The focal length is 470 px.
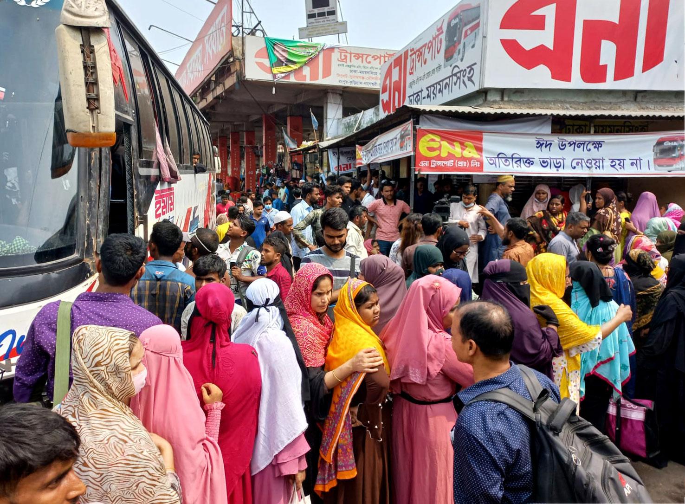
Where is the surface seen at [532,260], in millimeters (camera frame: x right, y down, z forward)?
(1292, 59, 3199)

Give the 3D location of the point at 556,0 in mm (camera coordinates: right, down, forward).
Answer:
(3843, -4509, 8422)

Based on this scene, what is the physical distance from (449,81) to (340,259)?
23.2 feet

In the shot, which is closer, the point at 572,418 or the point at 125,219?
the point at 572,418

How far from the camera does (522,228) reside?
4.38 m

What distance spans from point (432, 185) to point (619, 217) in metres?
4.01

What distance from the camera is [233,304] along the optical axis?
2133mm

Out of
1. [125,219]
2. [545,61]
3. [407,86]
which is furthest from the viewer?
[407,86]

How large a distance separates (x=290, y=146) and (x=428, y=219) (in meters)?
15.8

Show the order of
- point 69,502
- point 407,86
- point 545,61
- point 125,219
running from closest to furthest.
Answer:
point 69,502, point 125,219, point 545,61, point 407,86

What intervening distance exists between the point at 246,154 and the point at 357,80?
11.3 metres

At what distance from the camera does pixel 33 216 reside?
2.62 m

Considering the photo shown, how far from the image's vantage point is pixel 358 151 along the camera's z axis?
971 cm

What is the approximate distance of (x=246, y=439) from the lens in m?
2.17

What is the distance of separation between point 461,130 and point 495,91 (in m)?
2.42

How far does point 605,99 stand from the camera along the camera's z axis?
903cm

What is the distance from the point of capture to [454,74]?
9.55 m

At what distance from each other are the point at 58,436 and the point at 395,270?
2290 millimetres

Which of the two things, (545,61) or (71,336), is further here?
(545,61)

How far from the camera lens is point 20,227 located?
2555 millimetres

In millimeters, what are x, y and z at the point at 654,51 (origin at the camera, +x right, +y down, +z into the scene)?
(5742, -3699, 8648)

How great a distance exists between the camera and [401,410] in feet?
8.52

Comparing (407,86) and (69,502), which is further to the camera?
(407,86)
